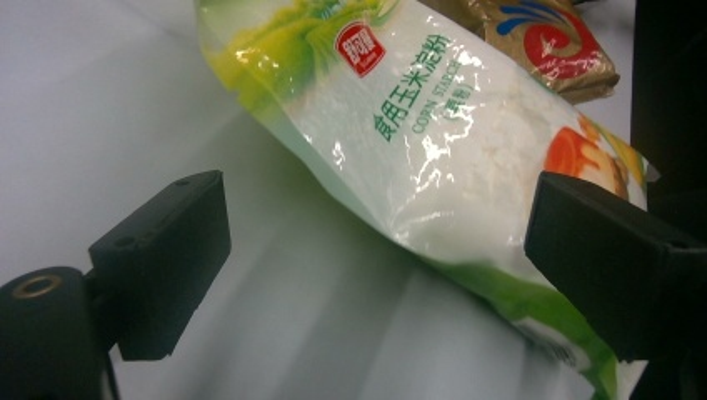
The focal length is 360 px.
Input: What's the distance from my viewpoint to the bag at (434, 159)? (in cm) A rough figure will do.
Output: About 13 cm
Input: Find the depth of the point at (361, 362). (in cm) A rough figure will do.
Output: About 12 cm
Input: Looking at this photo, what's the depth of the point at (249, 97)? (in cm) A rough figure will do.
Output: About 12 cm
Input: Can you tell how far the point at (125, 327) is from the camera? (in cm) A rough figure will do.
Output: About 7 cm
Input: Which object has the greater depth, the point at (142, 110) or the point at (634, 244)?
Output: The point at (142, 110)
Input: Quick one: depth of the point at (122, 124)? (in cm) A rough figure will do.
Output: About 13 cm
